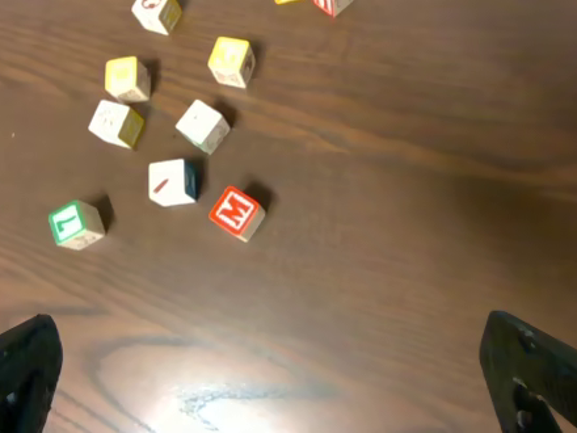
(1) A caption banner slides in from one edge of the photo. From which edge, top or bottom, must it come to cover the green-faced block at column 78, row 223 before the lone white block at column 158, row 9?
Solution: Bottom.
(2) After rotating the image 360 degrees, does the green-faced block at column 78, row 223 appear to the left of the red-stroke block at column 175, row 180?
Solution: Yes.
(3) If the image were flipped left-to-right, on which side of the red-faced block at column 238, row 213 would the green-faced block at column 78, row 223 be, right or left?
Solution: Right.
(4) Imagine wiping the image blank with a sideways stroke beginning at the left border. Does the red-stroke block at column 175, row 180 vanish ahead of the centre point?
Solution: Yes.
